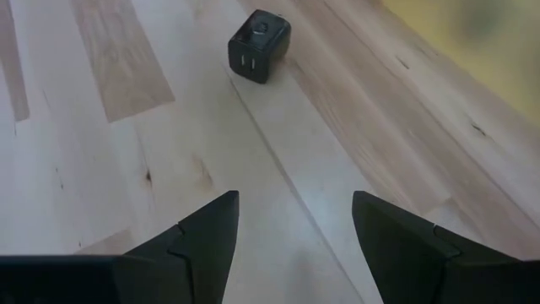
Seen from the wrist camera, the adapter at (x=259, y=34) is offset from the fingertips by 1.9 cm to the left.
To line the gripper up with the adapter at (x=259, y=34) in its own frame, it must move 6.6 cm up.
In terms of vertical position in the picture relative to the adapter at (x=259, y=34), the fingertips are further down.
